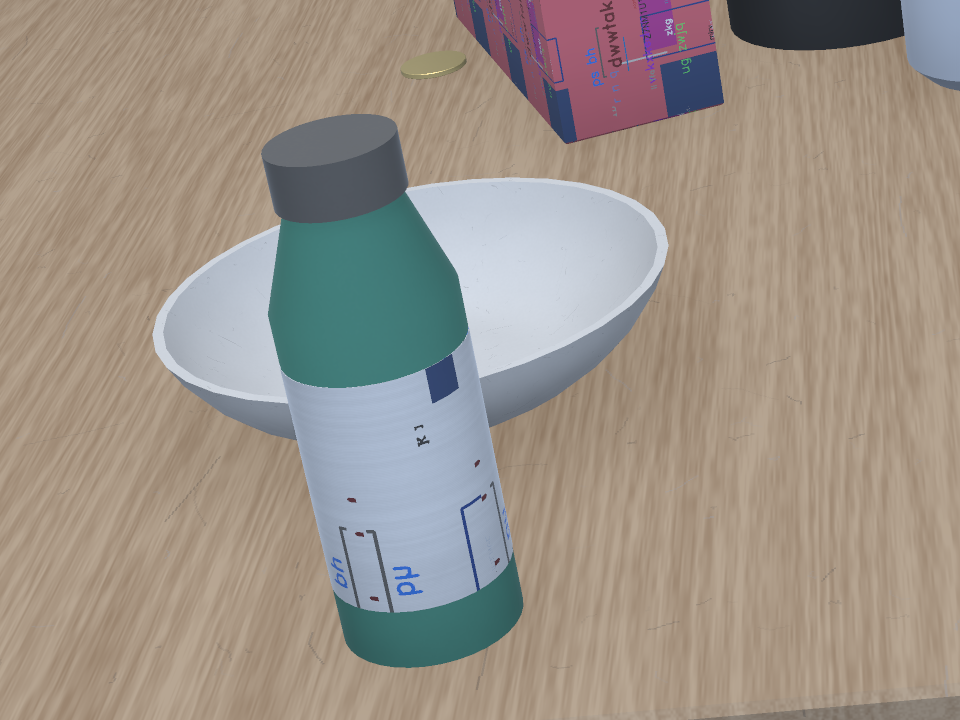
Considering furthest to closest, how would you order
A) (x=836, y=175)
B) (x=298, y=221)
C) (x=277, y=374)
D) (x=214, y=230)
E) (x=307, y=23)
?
(x=307, y=23)
(x=214, y=230)
(x=836, y=175)
(x=277, y=374)
(x=298, y=221)

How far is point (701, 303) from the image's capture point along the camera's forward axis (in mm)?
732

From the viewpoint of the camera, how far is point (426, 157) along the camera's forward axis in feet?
2.895

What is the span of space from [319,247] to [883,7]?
410 millimetres

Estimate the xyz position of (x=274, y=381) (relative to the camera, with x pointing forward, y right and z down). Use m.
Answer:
(0.719, -0.058, 0.006)

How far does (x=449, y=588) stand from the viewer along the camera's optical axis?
0.573 meters

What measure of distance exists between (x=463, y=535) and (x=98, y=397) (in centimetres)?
21.1

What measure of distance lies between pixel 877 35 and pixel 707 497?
12.81 inches

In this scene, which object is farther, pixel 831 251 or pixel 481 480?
pixel 831 251

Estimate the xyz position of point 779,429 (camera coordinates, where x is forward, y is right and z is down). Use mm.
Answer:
(654, 77, 18)

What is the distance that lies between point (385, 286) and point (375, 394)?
0.079 feet

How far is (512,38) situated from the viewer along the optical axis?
0.913m

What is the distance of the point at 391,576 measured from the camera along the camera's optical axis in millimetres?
571

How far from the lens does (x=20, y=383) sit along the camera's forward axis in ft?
2.521

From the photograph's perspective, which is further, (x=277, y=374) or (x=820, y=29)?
(x=820, y=29)

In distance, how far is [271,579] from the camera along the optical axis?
0.630 m

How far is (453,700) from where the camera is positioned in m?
0.565
